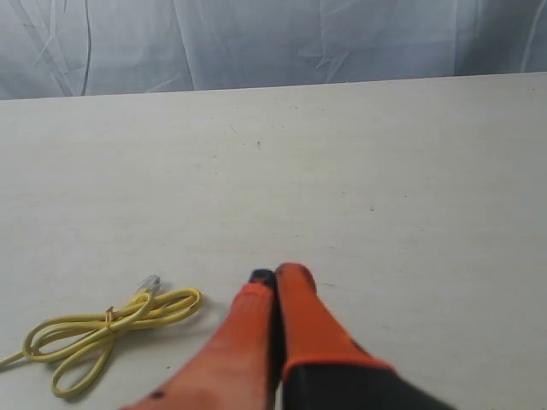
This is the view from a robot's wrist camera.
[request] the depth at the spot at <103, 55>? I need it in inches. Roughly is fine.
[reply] ~28 in
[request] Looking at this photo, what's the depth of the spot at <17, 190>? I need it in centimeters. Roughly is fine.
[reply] ~48 cm
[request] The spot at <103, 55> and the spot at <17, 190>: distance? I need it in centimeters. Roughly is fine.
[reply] ~33 cm
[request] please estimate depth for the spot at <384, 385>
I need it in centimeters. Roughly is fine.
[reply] ~6 cm
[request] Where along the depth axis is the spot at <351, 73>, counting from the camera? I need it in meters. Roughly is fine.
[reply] ~0.70 m
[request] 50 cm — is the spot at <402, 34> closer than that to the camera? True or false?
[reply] False
